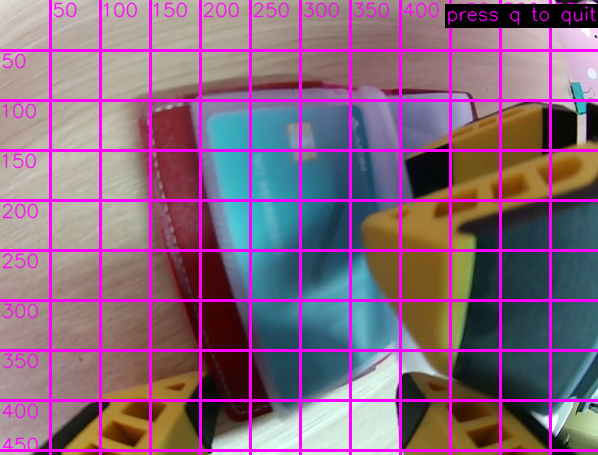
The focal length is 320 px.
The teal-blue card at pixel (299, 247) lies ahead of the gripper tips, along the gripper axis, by 0.02 metres.
